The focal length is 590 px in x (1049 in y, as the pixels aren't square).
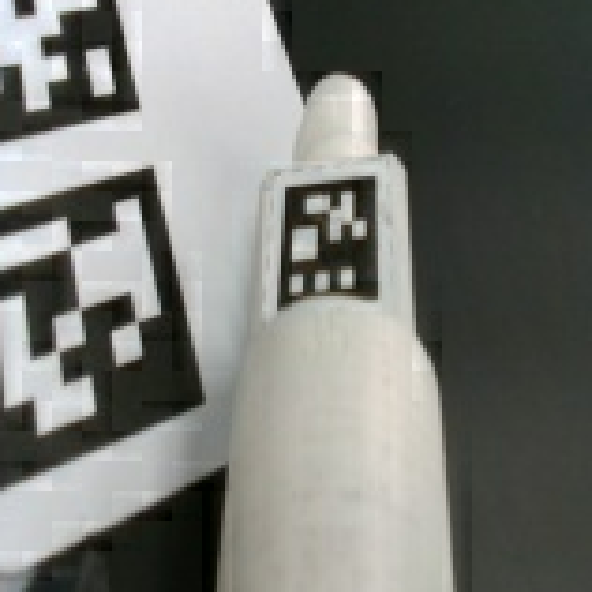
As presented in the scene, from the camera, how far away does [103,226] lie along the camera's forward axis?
0.527 feet

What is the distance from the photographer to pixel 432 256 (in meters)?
0.175

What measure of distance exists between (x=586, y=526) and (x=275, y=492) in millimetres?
95

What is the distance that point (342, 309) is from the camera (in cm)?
10.6

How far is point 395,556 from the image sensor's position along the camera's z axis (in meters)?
0.089

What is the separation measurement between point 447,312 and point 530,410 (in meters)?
0.027

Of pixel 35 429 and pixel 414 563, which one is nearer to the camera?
pixel 414 563

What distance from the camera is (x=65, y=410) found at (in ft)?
0.454

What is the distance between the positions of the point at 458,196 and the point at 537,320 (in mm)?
33

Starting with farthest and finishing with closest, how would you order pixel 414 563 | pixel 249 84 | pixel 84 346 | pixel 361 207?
1. pixel 249 84
2. pixel 84 346
3. pixel 361 207
4. pixel 414 563

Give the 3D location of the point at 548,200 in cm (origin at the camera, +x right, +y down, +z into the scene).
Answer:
(8.4, -1.8, 19.3)

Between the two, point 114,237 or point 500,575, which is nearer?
point 500,575

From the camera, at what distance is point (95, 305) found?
151 mm

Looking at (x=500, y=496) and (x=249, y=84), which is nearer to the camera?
(x=500, y=496)

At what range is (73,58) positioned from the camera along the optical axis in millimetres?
184

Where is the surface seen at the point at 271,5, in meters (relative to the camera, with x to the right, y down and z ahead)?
(-0.009, -0.058, 0.211)

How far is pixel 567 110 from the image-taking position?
214 mm

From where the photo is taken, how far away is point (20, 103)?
0.570ft

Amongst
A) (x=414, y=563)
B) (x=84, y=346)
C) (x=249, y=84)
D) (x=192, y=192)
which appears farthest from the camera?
(x=249, y=84)

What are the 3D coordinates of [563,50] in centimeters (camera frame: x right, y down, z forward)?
(10.6, -5.5, 23.0)

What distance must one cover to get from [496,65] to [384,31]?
4.3 cm

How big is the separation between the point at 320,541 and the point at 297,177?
5.2 cm
